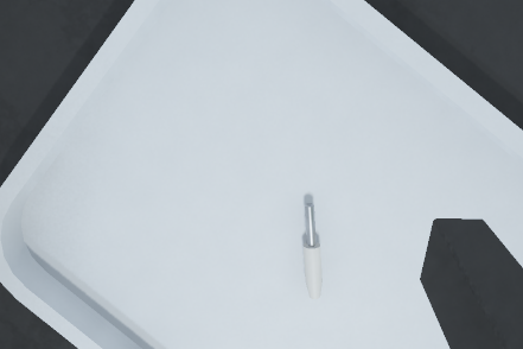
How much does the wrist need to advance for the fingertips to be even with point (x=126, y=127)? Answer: Around 10.5 cm.
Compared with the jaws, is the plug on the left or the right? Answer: Right.
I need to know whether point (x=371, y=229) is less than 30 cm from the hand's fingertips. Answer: Yes.
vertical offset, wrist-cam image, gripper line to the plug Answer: Down 7.2 cm.
